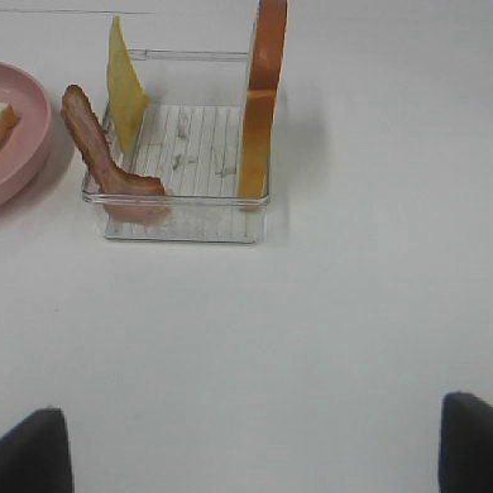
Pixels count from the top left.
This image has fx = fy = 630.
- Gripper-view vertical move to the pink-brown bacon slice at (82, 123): Up
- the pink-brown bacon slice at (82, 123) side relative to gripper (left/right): Left
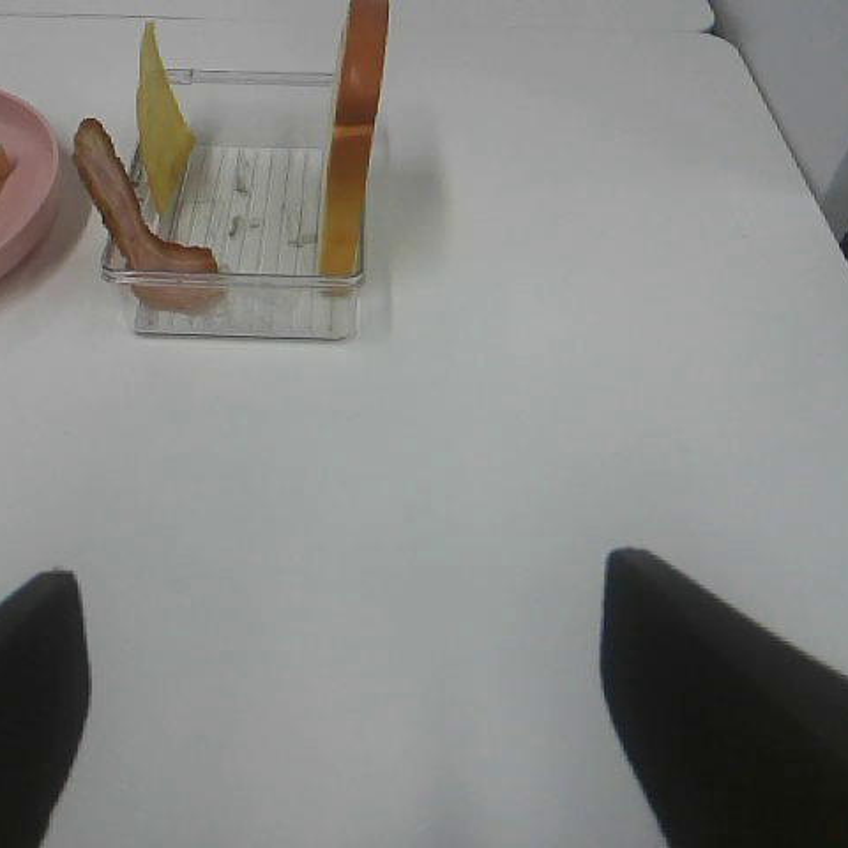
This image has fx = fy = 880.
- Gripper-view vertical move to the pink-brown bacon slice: Up
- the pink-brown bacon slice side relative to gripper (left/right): Left
